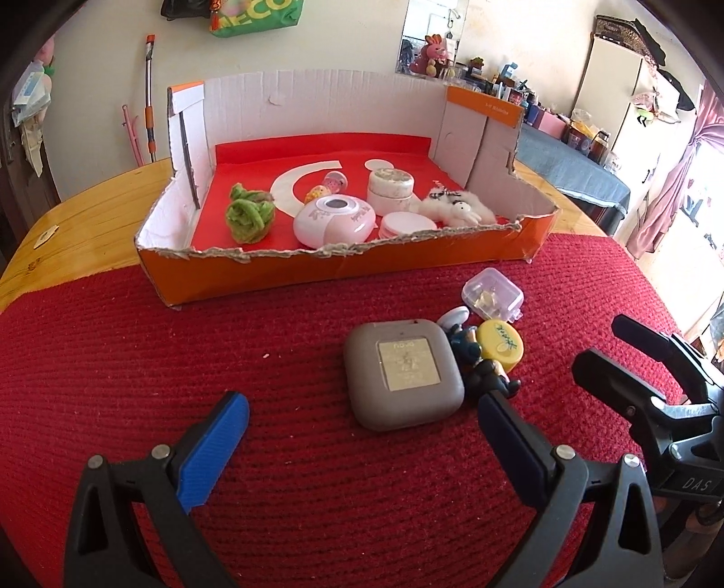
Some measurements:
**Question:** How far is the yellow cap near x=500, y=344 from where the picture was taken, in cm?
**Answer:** 13.0cm

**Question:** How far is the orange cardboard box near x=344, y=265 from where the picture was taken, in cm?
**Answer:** 14.2cm

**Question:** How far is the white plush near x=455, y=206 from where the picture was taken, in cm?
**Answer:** 18.5cm

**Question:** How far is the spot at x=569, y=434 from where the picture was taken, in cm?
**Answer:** 11.2cm

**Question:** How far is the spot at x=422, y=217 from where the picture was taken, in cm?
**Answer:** 18.7cm

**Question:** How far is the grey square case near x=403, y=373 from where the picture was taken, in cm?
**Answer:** 10.9cm

